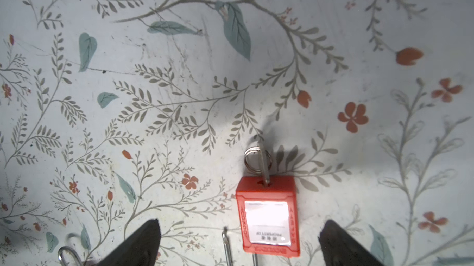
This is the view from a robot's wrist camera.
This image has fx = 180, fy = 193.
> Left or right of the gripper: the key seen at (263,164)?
right
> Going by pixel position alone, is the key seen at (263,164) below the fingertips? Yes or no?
No.
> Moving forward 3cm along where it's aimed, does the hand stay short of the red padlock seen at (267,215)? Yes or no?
No.
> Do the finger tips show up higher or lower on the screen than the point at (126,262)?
Higher.
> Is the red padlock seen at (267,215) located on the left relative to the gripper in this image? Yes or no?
No.
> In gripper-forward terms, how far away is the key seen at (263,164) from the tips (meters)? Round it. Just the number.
0.03
